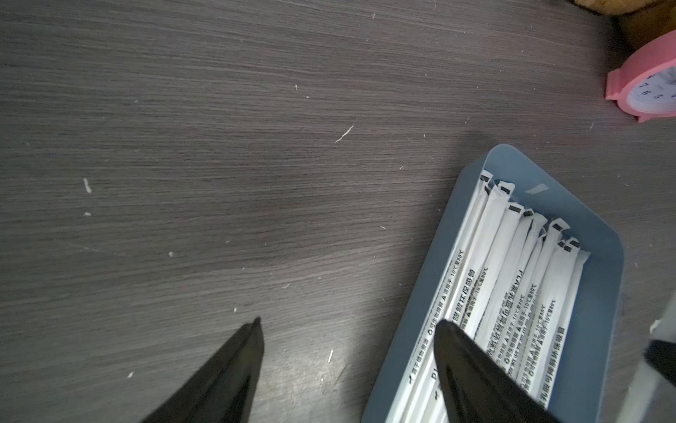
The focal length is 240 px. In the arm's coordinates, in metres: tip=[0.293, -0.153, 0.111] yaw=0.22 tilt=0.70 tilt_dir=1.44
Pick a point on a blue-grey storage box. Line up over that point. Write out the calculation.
Blue-grey storage box: pixel (578, 385)
Going straight down, the gripper lands at: (308, 296)
Error right in the picture ≈ 0.244 m
Error up in the picture ≈ -0.081 m
Picture right, in the arm's axes = (cos(yaw), sin(yaw)) = (cos(0.22), sin(0.22)) = (0.976, 0.218)
Picture up, in the arm's axes = (-sin(yaw), cos(yaw)) = (-0.218, 0.976)
Move = error right * picture right + error up * picture up = 0.244 * (0.976, 0.218) + (-0.081) * (-0.218, 0.976) = (0.256, -0.026) m
Goal = tip + move = (0.293, -0.153) + (0.256, -0.026) = (0.549, -0.179) m
Length of the move = sqrt(0.256^2 + (-0.026)^2) = 0.257 m
Lined up before moving (within 0.02 m)? 0.257 >= 0.02, so no
